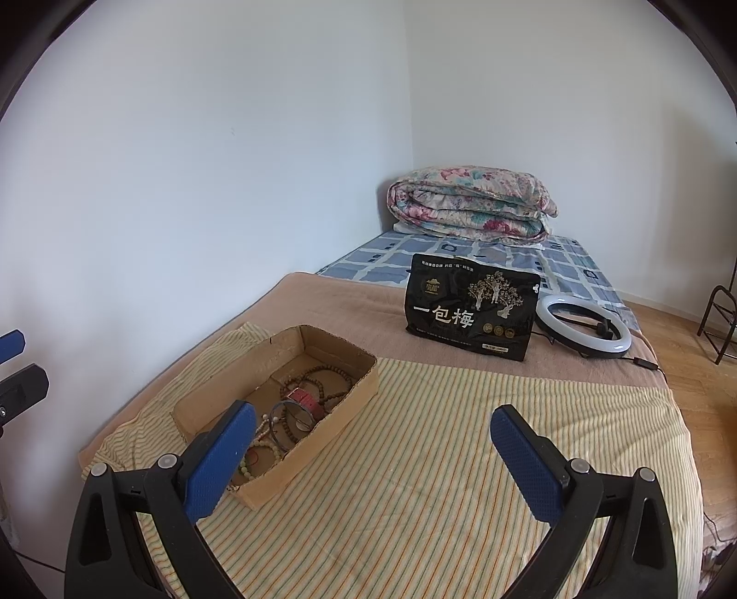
- depth to the spot at pixel [145, 217] (m): 0.370
- distance from camera to the spot at pixel [346, 292] (m): 0.696
- the spot at pixel [309, 337] camera range (m): 0.463
- the spot at pixel [387, 480] depth estimate (m): 0.284
- the spot at pixel [450, 86] distance to camera (m): 1.135
